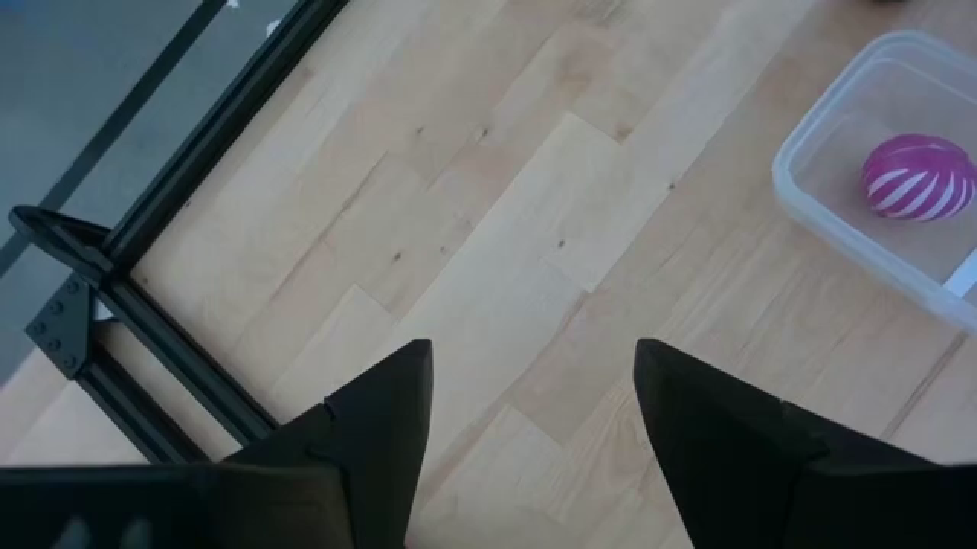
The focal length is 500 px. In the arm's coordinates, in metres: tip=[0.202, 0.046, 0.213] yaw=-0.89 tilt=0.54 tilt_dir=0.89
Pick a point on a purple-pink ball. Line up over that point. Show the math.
Purple-pink ball: at (918, 170)
Going straight down, the gripper lands at: (551, 366)
Offset right in the picture ≈ 0.204 m
Offset up in the picture ≈ 0.105 m
Picture right, in the arm's axes = (cos(yaw), sin(yaw)) = (cos(-0.89), sin(-0.89)) = (0.629, -0.777)
Picture up, in the arm's axes = (-sin(yaw), cos(yaw)) = (0.777, 0.629)
Move = offset right × picture right + offset up × picture up = 0.204 × (0.629, -0.777) + 0.105 × (0.777, 0.629) = (0.210, -0.092) m
Goal = tip + move = (0.202, 0.046) + (0.210, -0.092) = (0.412, -0.046) m
Distance to move = √(0.210² + (-0.092)²) = 0.229 m
Already lined up (within 0.02 m)? 0.229 ≥ 0.02, so no
